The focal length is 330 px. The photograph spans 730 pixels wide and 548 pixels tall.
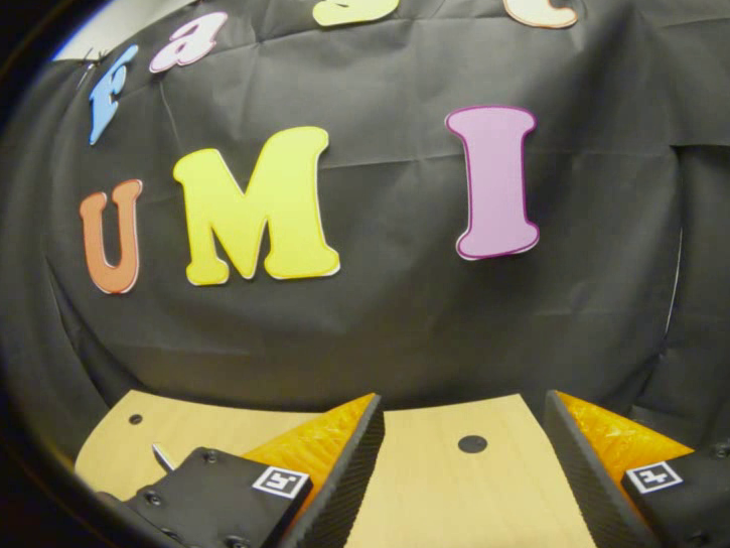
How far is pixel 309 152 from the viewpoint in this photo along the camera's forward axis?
0.796 meters

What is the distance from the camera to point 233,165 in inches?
32.82

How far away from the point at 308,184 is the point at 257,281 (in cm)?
32.2

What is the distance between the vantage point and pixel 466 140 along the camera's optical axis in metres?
0.732

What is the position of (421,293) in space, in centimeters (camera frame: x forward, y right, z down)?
(84.0, 14.7, 5.9)

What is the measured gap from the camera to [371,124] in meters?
0.780

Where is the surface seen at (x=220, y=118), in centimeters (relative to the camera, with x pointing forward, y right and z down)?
(79.8, -47.6, -50.0)

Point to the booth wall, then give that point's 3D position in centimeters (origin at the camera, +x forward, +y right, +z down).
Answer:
[419,319], at (85.9, 14.4, 14.1)

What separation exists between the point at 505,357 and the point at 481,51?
1.041 m

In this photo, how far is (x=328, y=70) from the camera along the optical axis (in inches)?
29.72

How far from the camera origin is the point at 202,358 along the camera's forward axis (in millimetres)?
923

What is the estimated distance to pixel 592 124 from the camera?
0.679 meters

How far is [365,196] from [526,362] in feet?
2.386

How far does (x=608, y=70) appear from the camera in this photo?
2.021 ft

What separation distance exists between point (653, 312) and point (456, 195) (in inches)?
34.11
